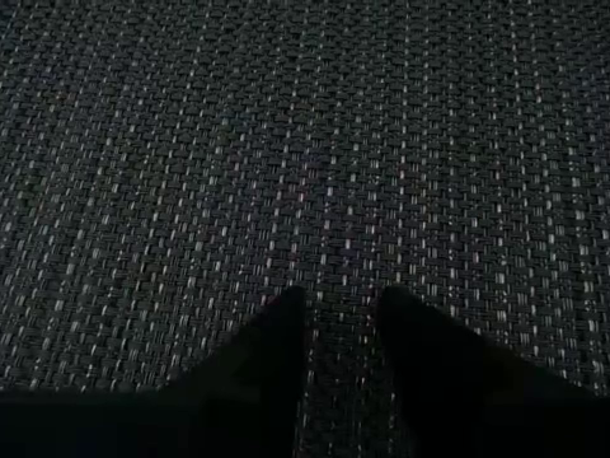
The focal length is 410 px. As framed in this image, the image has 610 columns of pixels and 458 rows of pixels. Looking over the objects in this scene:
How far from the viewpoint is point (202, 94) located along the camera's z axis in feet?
0.46

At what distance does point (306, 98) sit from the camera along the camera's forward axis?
137 mm

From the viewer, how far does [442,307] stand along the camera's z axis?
11.5 centimetres

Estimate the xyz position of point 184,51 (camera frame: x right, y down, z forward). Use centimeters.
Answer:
(-4.2, -6.2, 14.5)

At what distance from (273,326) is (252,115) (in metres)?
0.08

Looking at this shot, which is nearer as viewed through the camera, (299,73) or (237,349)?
(237,349)

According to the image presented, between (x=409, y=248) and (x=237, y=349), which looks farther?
(x=409, y=248)

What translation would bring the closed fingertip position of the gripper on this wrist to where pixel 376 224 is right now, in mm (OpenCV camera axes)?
(12, -22, 14)

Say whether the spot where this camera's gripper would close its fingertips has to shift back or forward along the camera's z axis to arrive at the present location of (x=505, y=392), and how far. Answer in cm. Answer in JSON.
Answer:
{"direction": "back", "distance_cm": 5.3}

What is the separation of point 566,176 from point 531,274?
3.4 centimetres

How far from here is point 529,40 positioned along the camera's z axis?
0.467ft

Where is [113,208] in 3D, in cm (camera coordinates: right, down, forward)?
(-5.9, -0.6, 12.7)

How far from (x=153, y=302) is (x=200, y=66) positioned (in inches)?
3.20

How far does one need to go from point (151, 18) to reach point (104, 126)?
0.05 metres

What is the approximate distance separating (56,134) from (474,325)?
5.65 inches

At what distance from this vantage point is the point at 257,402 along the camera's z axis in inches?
2.02

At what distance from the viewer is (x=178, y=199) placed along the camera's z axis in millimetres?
127

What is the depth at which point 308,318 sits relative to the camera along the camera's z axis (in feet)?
0.37

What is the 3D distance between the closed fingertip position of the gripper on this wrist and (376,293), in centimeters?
1.3

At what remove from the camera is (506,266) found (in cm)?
11.8

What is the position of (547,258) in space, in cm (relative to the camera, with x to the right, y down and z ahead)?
(7.0, 0.9, 11.8)

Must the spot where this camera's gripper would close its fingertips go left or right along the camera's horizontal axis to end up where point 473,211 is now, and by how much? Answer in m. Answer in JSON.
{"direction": "right", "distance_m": 0.041}

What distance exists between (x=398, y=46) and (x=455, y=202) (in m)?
0.06

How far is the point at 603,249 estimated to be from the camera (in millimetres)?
119
